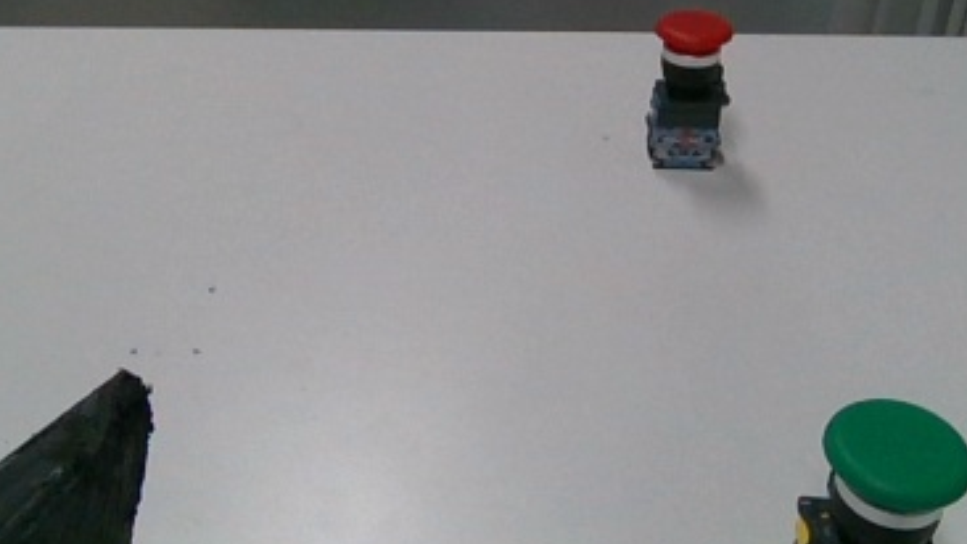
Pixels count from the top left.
Tell me the along-axis distance from the gripper's tips to the green-capped button at (878,529). Use mm. Leave out the unit.
=> 115
From the wrist cam's point of view, where is the green-capped button at (878,529) relative to the gripper's aim, horizontally and vertically (mm)? Leave out the unit. Count right and up as positive.
=> 94, -148
